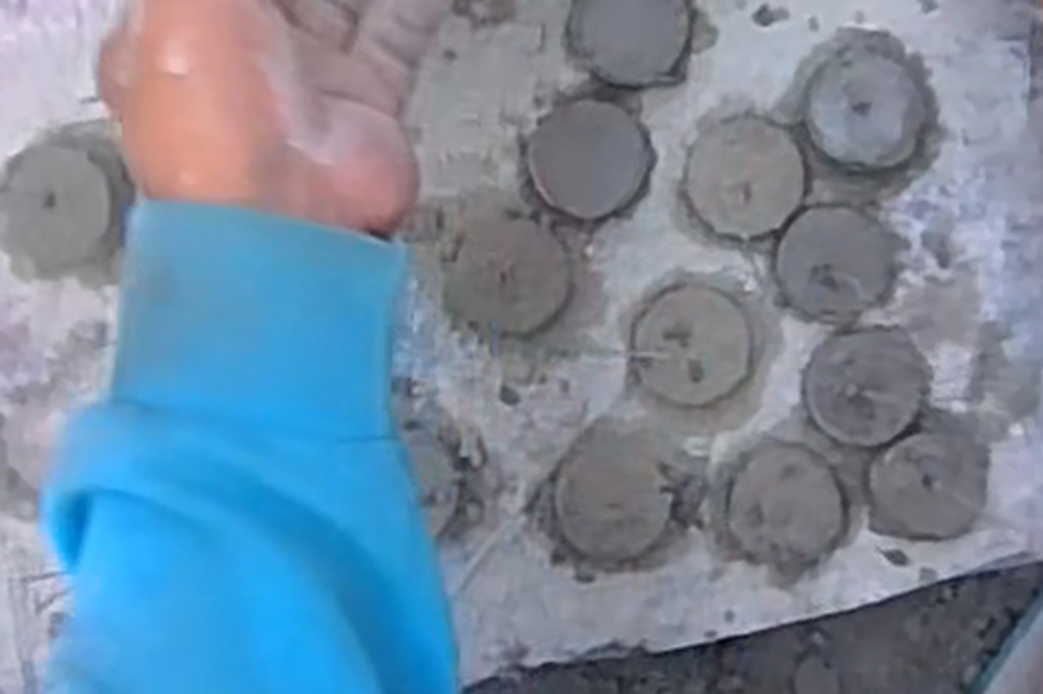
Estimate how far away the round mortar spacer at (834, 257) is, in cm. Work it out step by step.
Endpoints: (771, 265), (897, 265)
True size ~ 4.8 cm
Size in pixels = 897 - 771 = 126 px
Focal length ~ 1480 px
Distance = focal length * true size / size in pixels = 1480 * 4.8 / 126 = 56.4 cm
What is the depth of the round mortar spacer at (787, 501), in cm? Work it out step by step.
Endpoints: (787, 439), (787, 582)
True size ~ 5.5 cm
Size in pixels = 582 - 439 = 143 px
Distance = focal length * true size / size in pixels = 1480 * 5.5 / 143 = 56.9 cm
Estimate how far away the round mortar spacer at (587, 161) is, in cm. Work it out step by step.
Endpoints: (587, 94), (587, 229)
True size ~ 5.0 cm
Size in pixels = 229 - 94 = 135 px
Distance = focal length * true size / size in pixels = 1480 * 5.0 / 135 = 54.8 cm
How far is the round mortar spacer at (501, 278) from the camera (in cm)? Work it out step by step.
Endpoints: (441, 281), (577, 281)
True size ~ 5.1 cm
Size in pixels = 577 - 441 = 136 px
Distance = focal length * true size / size in pixels = 1480 * 5.1 / 136 = 55.5 cm
